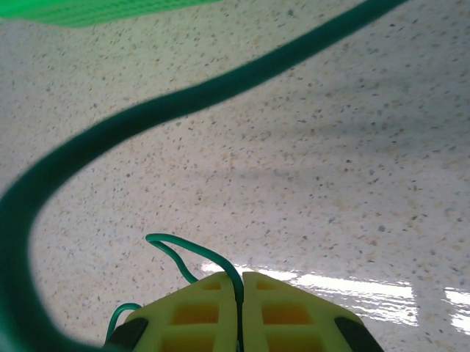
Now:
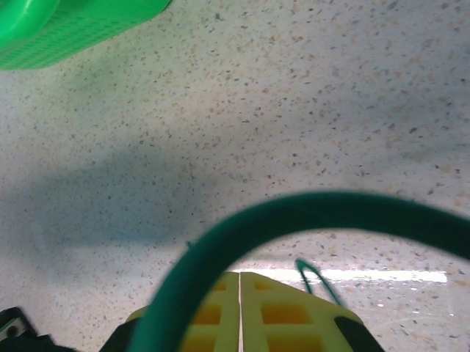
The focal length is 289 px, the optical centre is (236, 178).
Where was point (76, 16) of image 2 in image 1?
out of view
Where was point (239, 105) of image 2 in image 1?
[297, 104]
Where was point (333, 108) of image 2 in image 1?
[396, 123]
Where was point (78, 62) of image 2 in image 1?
[116, 29]
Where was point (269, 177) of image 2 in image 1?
[318, 178]
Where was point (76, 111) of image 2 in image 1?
[103, 79]
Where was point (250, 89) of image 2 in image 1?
[312, 90]
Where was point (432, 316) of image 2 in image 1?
[459, 327]
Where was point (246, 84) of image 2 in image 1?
[309, 85]
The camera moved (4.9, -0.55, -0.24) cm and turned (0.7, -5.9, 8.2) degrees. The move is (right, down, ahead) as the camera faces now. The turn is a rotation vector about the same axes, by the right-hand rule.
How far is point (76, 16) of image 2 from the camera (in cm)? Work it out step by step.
Match in image 1: out of view, so can't triangulate
Depth ≈ 15.4 cm
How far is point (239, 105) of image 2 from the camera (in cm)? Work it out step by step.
Match in image 1: (297, 104)
Lens distortion: small
Corrected for the turn = (297, 104) rotated by (-0.7, 5.9, -8.2) degrees = (317, 96)
Parallax in x = 317 - 239 = 78 px
Pixels from centre = 317 - 236 = 81 px
Depth = (focal length · move right - pixels from centre · move ahead) / parallax = (289 · 4.9 - 81 · (-0.24)) / 78 = (1416.1 - (-19.44)) / 78 = 1435.54 / 78 = 18.4 cm
